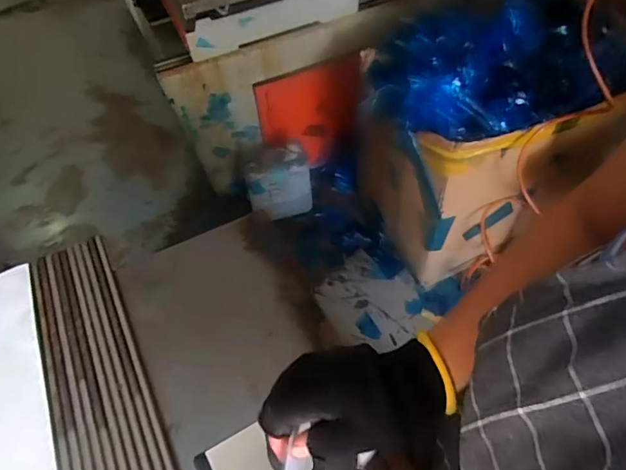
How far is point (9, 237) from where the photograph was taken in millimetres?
1672

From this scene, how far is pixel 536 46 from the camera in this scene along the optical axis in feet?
3.434

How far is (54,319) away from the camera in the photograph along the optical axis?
54.6 centimetres

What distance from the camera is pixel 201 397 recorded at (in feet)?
1.627

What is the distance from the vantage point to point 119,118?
5.765 feet

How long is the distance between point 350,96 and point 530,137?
25.66 inches

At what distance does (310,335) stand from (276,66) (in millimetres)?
934

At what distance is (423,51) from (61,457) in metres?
1.005

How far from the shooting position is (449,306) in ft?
4.597

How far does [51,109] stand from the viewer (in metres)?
2.135

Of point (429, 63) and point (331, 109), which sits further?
point (331, 109)

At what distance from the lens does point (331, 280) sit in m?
1.449

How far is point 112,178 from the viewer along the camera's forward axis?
162.3 centimetres

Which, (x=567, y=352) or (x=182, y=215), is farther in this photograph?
(x=182, y=215)

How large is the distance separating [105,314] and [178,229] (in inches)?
42.26

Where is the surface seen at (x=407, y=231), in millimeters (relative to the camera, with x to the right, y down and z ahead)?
(277, -9, 1361)

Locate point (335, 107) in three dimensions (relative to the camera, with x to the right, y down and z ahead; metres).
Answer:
(0.072, -0.405, 1.494)

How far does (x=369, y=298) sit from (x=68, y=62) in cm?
170.9

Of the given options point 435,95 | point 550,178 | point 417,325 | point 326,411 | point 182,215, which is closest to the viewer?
point 326,411

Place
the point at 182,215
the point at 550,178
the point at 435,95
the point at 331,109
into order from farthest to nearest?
1. the point at 182,215
2. the point at 331,109
3. the point at 550,178
4. the point at 435,95

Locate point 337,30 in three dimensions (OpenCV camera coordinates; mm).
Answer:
(65, -544, 1251)

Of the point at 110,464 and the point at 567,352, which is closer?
the point at 567,352

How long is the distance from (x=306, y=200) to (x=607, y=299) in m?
1.337
